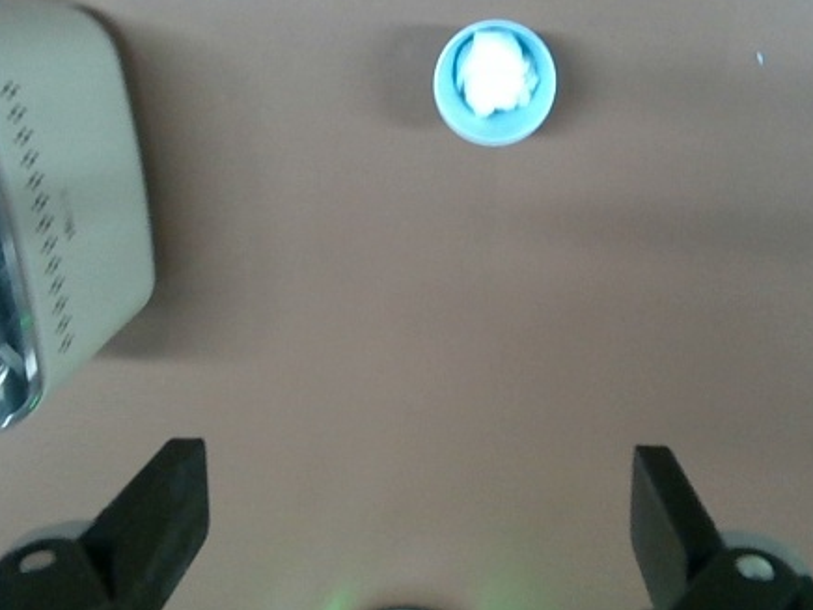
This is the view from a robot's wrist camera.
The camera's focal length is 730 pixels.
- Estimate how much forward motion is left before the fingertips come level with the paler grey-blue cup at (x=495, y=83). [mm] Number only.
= 348
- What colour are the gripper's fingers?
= Black or very dark grey
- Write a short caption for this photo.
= A robot gripper's view of a tabletop with a toaster-like appliance and a small round container holding something white.
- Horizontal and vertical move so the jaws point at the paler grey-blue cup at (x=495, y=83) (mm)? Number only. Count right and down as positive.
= [29, -121]
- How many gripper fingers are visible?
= Two gripper fingers are visible.
